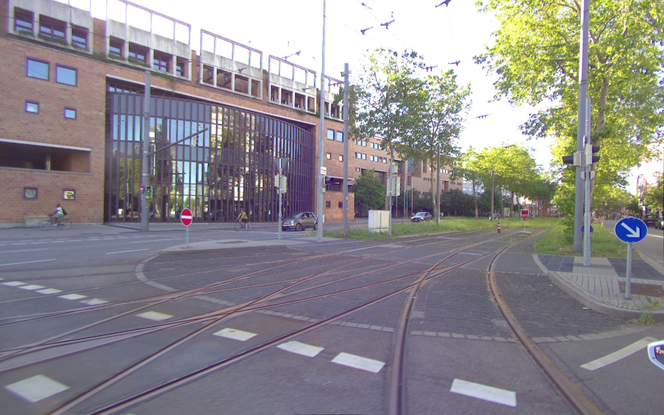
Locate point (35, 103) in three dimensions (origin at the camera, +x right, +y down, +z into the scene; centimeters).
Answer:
(-2405, -822, 2736)

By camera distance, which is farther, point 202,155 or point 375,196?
point 375,196

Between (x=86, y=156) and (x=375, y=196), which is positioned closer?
(x=86, y=156)

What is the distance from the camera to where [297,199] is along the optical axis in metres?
43.6

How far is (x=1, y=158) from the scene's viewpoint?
3494 cm

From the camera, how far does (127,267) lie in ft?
26.2

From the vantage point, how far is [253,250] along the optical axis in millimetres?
10981

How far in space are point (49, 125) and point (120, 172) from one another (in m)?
5.96

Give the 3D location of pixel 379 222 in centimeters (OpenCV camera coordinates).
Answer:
(290, 79, 2176)

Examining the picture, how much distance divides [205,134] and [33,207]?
48.9 feet

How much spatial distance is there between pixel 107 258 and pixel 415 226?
19.2 m

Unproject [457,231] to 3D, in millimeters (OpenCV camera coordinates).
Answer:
(7410, 1278, 20627)

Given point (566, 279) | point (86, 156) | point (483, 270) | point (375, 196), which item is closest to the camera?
point (566, 279)

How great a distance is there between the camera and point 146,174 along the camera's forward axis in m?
25.7

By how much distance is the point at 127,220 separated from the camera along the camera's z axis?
3125 centimetres

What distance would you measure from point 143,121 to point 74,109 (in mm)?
8724

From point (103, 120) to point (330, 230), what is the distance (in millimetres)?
25493

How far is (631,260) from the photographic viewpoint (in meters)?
8.69

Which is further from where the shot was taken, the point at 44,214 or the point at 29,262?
the point at 44,214

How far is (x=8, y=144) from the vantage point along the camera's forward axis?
2708 centimetres

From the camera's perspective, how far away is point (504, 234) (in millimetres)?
18793

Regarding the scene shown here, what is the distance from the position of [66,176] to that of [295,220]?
2002cm

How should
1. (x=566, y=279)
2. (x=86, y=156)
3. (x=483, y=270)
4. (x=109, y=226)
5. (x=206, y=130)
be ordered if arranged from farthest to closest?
(x=206, y=130) → (x=86, y=156) → (x=109, y=226) → (x=483, y=270) → (x=566, y=279)
